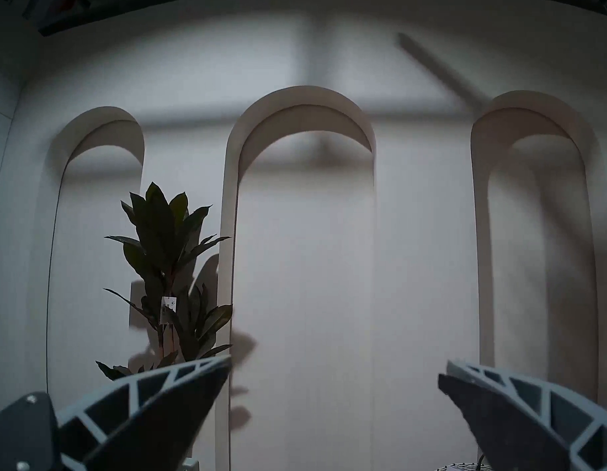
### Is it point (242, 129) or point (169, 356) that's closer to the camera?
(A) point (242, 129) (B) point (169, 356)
B

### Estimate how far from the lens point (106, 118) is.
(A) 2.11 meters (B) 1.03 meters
A

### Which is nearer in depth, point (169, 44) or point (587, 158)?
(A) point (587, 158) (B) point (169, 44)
A

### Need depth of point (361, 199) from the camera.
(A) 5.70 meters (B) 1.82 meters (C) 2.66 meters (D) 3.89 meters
B

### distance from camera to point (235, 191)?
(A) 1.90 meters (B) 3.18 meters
A

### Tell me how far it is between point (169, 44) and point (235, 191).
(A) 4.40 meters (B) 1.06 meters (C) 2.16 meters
B

